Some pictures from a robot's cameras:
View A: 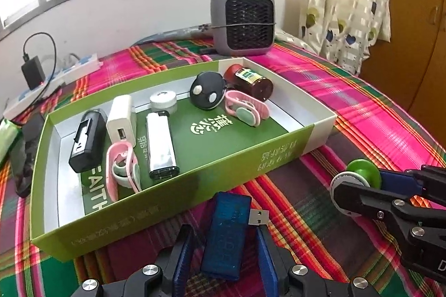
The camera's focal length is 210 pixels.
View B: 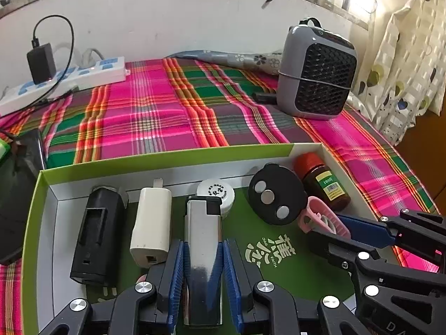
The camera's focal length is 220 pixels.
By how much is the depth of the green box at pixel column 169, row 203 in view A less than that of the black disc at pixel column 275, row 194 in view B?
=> 3.4 cm.
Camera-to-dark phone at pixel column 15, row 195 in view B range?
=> 14.7 cm.
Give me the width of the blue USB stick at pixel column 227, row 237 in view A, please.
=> 2.2 cm.
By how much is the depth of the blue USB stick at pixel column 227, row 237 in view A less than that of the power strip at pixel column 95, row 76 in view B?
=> 17.5 cm.
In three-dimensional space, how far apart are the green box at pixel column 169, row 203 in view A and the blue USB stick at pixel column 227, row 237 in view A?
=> 3.8 cm.
